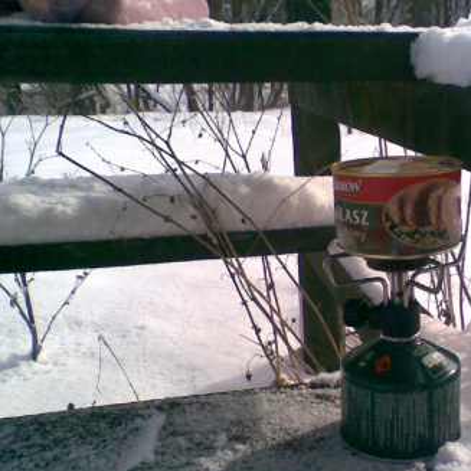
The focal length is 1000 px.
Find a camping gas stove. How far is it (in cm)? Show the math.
Pixel: (401, 249)
Endpoints: (398, 160), (398, 457)
Size in the image = 457 - 160 = 297 px
Real size ≈ 23.1 cm
Depth = focal length · real size / size in the image = 1000 · 23.1 / 297 = 77.8 cm
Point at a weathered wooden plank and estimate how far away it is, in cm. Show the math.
Pixel: (311, 262)
Endpoints: (291, 87), (323, 366)
Size in the image = √((323 - 291)² + (366 - 87)²) = 281 px
Real size ≈ 38.2 cm
Depth = focal length · real size / size in the image = 1000 · 38.2 / 281 = 135.9 cm
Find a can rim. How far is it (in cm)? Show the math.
Pixel: (370, 160)
Endpoints: (330, 167), (461, 163)
Size in the image = √((461 - 330)² + (167 - 163)²) = 131 px
Real size ≈ 10.4 cm
Depth = focal length · real size / size in the image = 1000 · 10.4 / 131 = 79.4 cm
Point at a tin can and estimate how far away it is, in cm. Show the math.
Pixel: (398, 206)
Endpoints: (336, 208), (460, 203)
Size in the image = √((460 - 336)² + (208 - 203)²) = 124 px
Real size ≈ 9.5 cm
Depth = focal length · real size / size in the image = 1000 · 9.5 / 124 = 76.6 cm
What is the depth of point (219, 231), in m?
1.068
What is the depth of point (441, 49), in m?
0.816
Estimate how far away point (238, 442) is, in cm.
83.6
